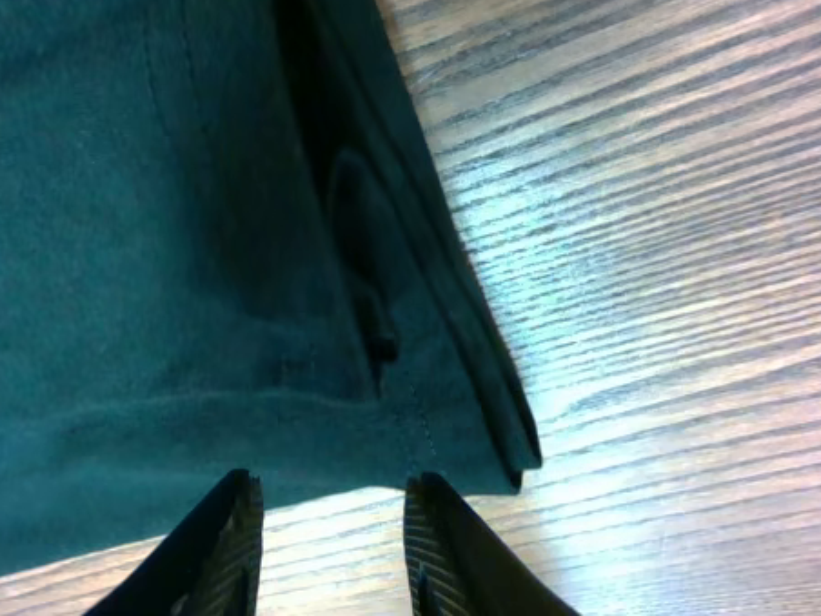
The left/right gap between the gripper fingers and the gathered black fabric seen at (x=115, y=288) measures 2 inches left.
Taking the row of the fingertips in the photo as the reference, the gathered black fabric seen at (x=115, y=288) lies above it.
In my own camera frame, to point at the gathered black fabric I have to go up.
